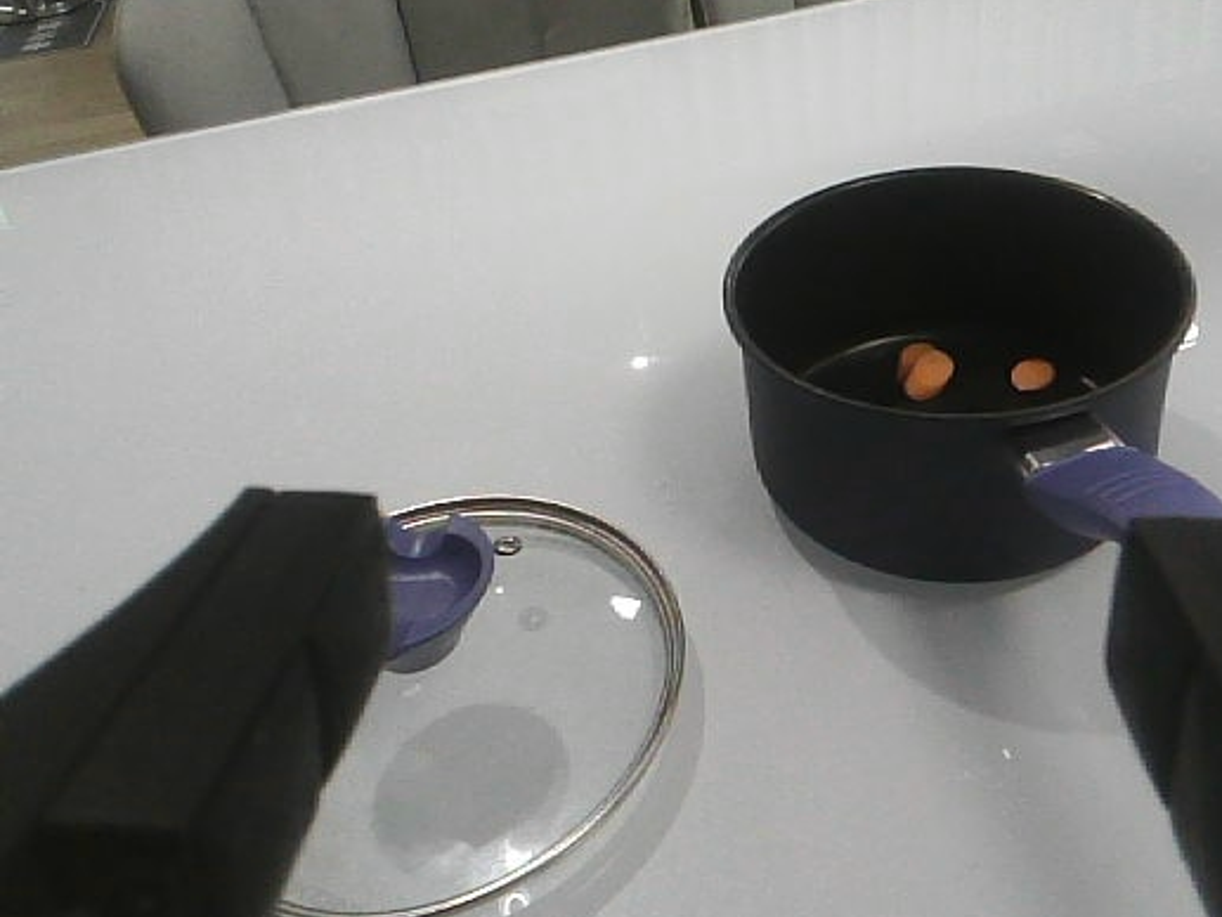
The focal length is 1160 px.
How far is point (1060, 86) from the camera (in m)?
0.77
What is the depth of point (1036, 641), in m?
0.40
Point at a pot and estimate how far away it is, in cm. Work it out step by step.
Position in the image: (989, 478)
Edge pixels: (751, 415), (1186, 327)
Apparent size = √((1186 − 751)² + (415 − 327)²) = 444 px
Physical size ≈ 15.4 cm
Distance from the camera = focal length × physical size ÷ apparent size = 1160 × 15.4 ÷ 444 = 40.2 cm
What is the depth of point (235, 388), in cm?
56.2
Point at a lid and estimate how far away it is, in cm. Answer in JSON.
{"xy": [490, 757], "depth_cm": 37.9}
